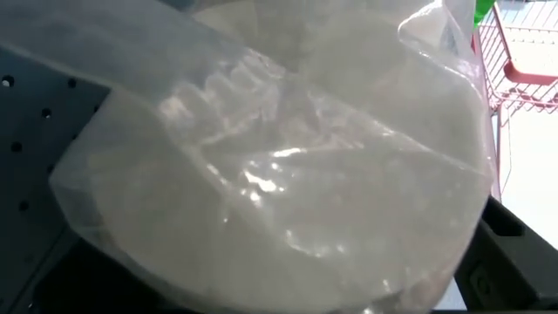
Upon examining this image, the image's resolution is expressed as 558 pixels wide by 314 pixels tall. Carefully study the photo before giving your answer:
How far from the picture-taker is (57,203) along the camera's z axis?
187 millimetres

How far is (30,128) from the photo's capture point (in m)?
0.165

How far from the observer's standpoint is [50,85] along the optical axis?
17.2 cm

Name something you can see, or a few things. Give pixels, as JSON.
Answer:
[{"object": "red wire cart", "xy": [523, 44]}]

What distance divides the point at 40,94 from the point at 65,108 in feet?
0.054

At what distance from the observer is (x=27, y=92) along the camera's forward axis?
16.1cm

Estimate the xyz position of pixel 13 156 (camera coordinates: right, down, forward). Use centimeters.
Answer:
(-14.8, -0.3, 16.0)

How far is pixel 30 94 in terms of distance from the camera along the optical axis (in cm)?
16.3

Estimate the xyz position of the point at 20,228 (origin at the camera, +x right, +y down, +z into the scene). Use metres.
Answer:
(-0.152, 0.039, 0.169)

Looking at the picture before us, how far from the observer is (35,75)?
165 millimetres

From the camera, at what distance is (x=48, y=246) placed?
184 mm

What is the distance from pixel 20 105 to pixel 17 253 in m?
0.088

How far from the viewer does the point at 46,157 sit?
0.176 metres
